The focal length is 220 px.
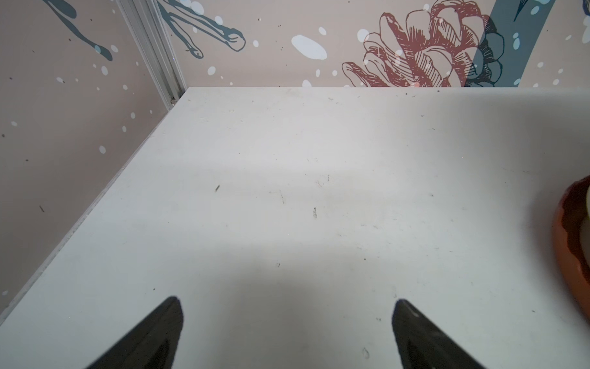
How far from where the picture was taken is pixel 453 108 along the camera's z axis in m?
0.331

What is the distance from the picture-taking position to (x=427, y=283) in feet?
0.575

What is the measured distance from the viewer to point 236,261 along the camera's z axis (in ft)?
0.621

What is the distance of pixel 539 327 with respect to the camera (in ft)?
0.511

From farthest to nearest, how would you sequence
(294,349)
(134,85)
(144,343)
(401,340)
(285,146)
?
(134,85) → (285,146) → (294,349) → (401,340) → (144,343)

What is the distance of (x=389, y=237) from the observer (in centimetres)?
20.1

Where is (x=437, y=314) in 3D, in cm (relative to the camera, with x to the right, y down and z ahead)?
(10.3, 8.8, 16.2)

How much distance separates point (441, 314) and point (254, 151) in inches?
9.31

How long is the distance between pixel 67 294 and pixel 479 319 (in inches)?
12.57

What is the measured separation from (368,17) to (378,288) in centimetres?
37.8

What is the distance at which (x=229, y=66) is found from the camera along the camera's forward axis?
16.14 inches

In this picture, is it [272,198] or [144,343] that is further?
[272,198]

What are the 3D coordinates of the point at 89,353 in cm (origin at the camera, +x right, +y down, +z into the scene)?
(-14.4, 11.1, 14.9)

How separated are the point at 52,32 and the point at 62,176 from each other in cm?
15.6

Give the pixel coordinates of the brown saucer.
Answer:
(573, 245)

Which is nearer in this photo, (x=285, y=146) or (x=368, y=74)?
(x=285, y=146)

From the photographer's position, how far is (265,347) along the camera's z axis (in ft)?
0.493

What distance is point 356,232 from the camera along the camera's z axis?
20.4 centimetres
